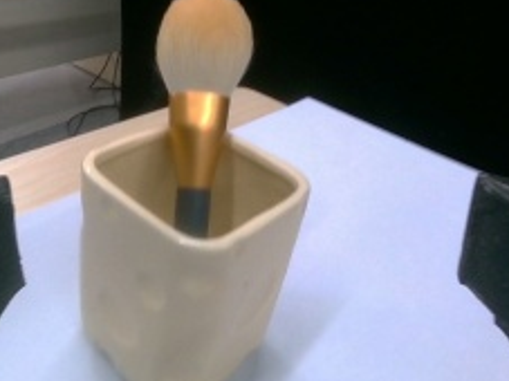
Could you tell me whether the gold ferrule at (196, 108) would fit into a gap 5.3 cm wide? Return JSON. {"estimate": true}
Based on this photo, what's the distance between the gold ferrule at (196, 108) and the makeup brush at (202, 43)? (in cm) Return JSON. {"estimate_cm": 3.0}
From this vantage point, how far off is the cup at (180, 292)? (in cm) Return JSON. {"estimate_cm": 18.5}
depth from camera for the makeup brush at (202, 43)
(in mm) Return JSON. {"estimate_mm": 223}
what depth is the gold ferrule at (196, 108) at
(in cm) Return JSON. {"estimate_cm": 22.8}
